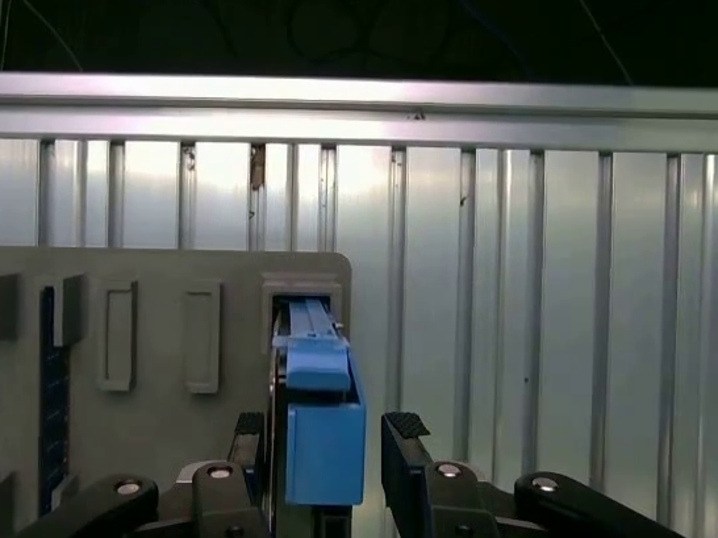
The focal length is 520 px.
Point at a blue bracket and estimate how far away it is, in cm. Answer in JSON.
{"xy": [325, 429], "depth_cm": 13.6}
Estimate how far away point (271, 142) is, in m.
0.297
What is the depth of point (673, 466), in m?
0.301
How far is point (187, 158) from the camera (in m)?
0.300
